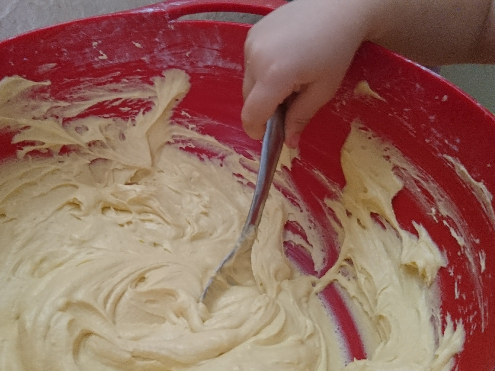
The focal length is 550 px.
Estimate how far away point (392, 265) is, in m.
0.352
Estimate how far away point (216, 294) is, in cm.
36.4
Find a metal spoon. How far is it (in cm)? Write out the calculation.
Pixel: (259, 197)
Edge pixels: (203, 301), (284, 107)
Span in pixels = √((284 - 203)² + (301 - 107)²) = 210 px
Physical span ≈ 12.0 cm
Depth = focal length × physical span / span in pixels = 550 × 12.0 / 210 = 31.4 cm
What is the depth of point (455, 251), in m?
0.315
